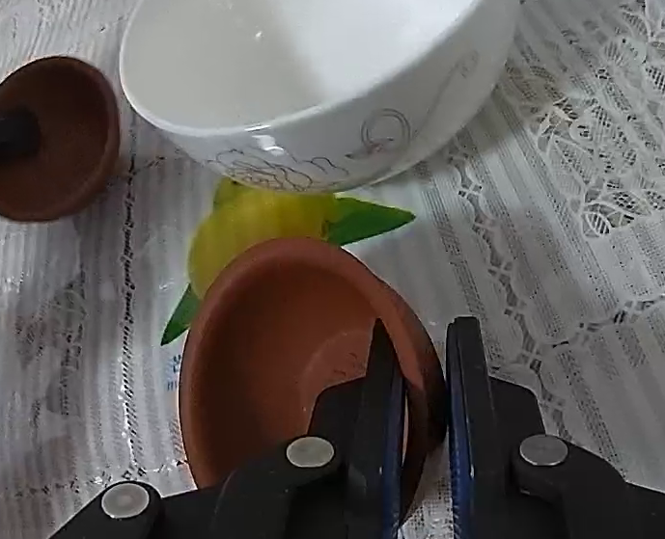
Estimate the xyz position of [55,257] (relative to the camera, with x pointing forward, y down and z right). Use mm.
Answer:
(229, -1, -116)

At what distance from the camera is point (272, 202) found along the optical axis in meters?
0.193

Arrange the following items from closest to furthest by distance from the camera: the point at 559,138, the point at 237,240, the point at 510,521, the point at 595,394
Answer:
the point at 510,521
the point at 595,394
the point at 559,138
the point at 237,240

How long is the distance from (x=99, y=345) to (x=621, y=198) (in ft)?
0.569

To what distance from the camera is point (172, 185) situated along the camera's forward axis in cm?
21.7

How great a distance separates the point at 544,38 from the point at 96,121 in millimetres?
173

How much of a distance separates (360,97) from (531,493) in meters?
0.083

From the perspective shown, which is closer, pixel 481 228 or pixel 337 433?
pixel 337 433

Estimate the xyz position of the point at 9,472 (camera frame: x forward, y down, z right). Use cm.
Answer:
(19.3, 8.0, -12.4)

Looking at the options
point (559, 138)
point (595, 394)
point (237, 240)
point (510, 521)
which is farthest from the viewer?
point (237, 240)

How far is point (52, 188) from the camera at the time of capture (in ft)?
0.718

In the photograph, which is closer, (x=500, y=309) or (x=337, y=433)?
(x=337, y=433)

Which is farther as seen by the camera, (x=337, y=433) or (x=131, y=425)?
(x=131, y=425)

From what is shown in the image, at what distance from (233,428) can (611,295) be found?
94mm

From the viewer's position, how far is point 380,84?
4.59 inches

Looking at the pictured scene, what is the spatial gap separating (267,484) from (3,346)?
7.91 inches

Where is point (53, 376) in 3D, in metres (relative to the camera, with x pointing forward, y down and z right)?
(0.201, 0.042, -0.104)

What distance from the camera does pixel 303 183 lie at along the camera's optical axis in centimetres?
15.0

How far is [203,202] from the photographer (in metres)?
0.206

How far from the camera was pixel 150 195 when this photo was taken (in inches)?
8.68

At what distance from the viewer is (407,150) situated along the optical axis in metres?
0.143

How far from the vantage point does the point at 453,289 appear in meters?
0.155

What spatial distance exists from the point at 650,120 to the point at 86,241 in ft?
0.679
